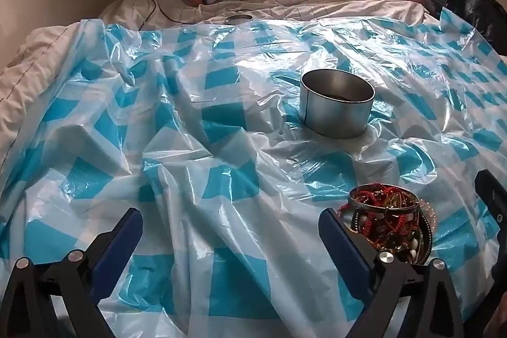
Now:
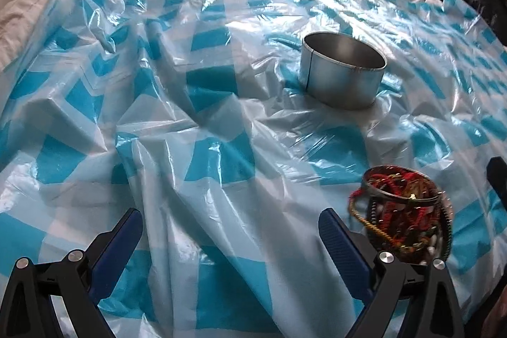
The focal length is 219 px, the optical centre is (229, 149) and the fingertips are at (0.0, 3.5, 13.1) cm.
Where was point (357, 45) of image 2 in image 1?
[350, 79]
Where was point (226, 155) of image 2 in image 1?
[235, 178]
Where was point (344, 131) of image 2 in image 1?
[336, 156]
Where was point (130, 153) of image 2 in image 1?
[157, 176]
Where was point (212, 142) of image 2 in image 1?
[224, 168]
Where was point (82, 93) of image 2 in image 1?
[108, 122]
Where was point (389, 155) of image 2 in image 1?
[375, 175]
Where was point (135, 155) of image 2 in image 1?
[161, 177]
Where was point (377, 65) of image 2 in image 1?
[366, 98]
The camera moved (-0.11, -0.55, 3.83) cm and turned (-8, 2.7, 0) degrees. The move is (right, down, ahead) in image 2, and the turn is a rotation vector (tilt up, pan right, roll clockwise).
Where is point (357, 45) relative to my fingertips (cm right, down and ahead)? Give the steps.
Match in image 1: (350, 79)
Lens distortion: too large to triangulate
Estimated depth ≈ 21.6 cm
Right of the camera ≈ 16.0 cm
Down from the camera ≈ -12.9 cm
From the fingertips = (right, down, depth) - fingertips = (16.0, -12.9, 21.6) - (0.0, 3.5, 13.1) = (16.0, -16.4, 8.5) cm
If I closed now, would that point be between the fingertips? no
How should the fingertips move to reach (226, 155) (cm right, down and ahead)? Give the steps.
Match in image 1: (235, 178)
Lens distortion: small
Without the rotation = (235, 178) rotated by (8, -2.7, 0) degrees = (225, 147)
Shift in y = 147 - 155 = -8 px, too small to triangulate
Estimated depth ≈ 17.0 cm
Right of the camera = (x - centre x) × depth / focal length = (226 - 229) × 17.0 / 219 = -0.2 cm
Down from the camera = (y - centre y) × depth / focal length = (155 - 149) × 17.0 / 219 = 0.5 cm
From the fingertips = (right, down, depth) - fingertips = (-0.2, 0.5, 17.0) - (0.0, 3.5, 13.1) = (-0.2, -3.0, 3.9) cm
If I closed now, would that point be between the fingertips? no
